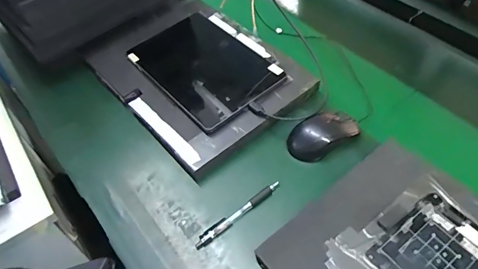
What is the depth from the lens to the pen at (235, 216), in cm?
51.1
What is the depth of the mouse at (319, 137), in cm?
56.7
